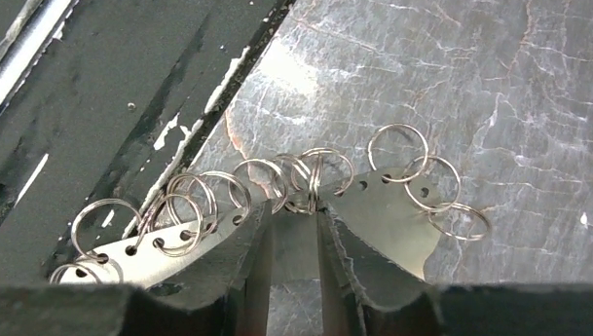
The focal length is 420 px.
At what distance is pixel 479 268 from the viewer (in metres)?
0.181

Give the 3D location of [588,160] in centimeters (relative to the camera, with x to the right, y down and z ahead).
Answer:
(13.2, -0.3, 18.7)

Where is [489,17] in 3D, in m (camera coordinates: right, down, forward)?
(0.081, -0.064, 0.175)

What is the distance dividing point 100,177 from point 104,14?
58mm

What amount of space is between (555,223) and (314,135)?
0.383ft

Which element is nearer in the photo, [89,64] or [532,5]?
[89,64]

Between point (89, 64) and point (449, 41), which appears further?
point (449, 41)

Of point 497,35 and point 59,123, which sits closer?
point 59,123

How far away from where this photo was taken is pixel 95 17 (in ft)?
0.483

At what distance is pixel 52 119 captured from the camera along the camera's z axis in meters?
0.148

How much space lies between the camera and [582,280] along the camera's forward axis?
191 millimetres

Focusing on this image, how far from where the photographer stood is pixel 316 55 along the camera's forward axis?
0.539 feet

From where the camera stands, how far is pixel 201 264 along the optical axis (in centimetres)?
9.1

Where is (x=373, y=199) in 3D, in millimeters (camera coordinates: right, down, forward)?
(31, 13, 171)

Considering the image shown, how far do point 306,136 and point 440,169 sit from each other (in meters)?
0.059

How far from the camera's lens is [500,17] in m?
0.176

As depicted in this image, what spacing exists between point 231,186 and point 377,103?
0.067 meters

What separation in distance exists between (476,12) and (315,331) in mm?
148

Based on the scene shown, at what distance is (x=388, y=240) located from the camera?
173 mm

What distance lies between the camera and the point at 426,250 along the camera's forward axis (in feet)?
0.578

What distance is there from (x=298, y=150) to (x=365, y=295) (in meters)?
0.099
